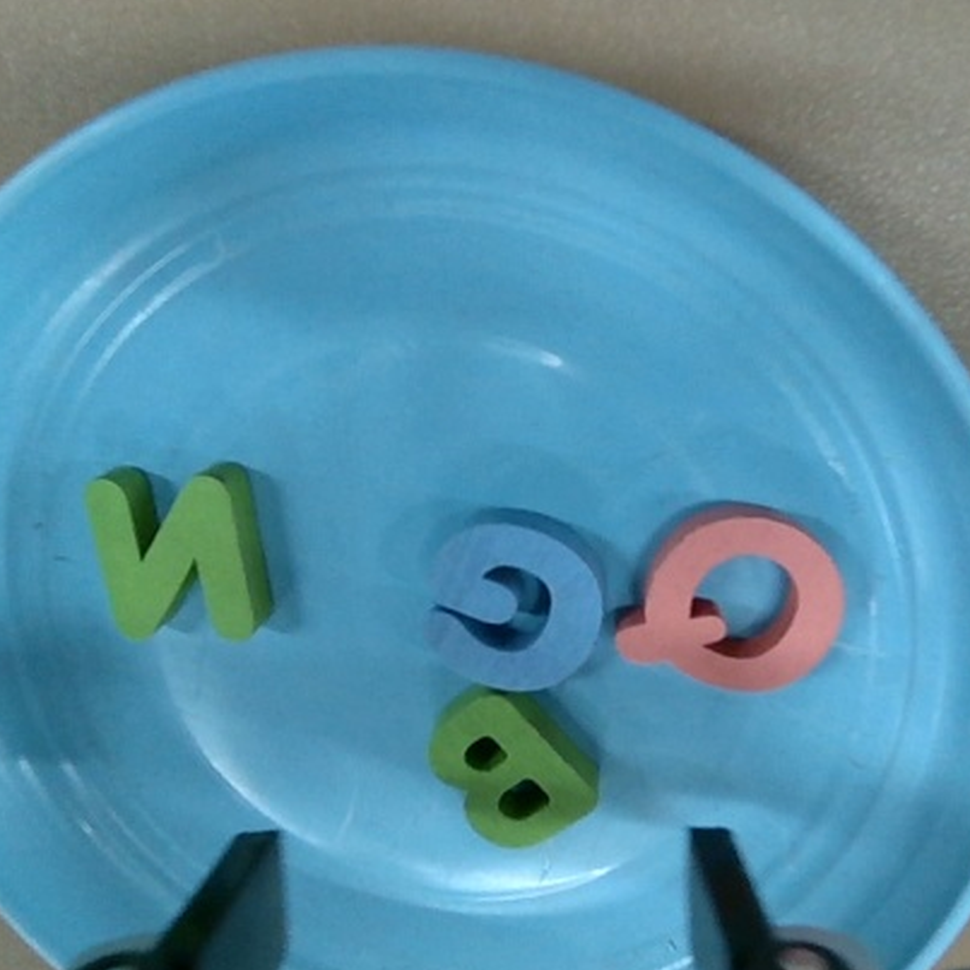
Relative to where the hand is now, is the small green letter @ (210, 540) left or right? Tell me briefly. Easy: left.
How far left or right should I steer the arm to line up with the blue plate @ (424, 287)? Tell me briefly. Should be 0.3 inches to the left.
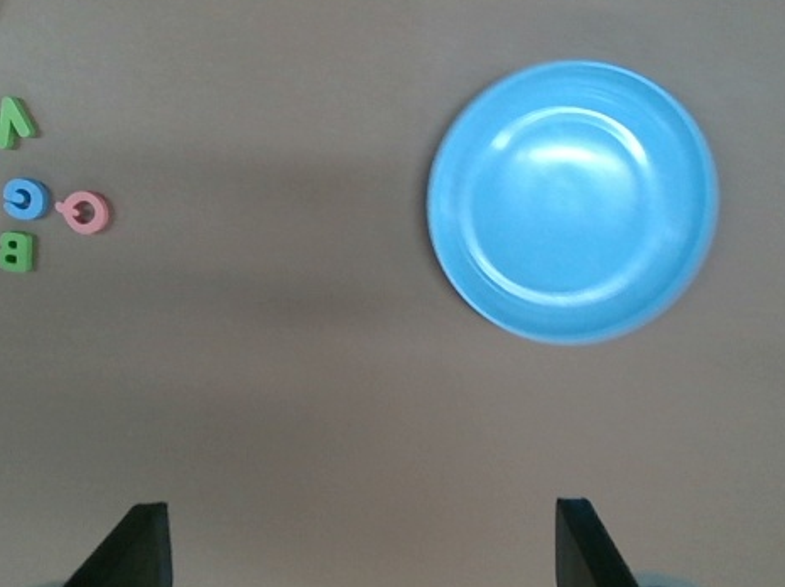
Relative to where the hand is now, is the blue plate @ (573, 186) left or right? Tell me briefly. Easy: right.
